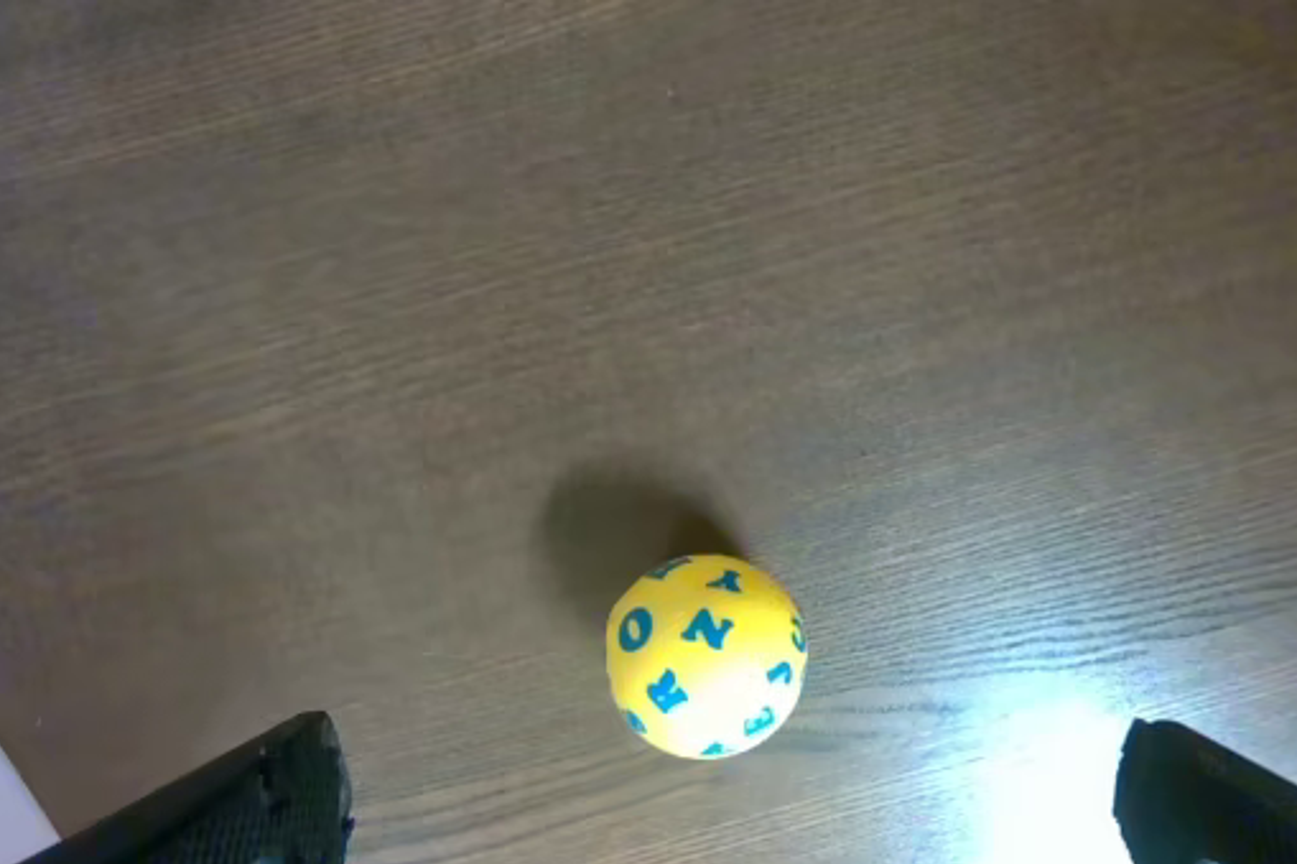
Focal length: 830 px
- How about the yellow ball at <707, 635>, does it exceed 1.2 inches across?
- yep
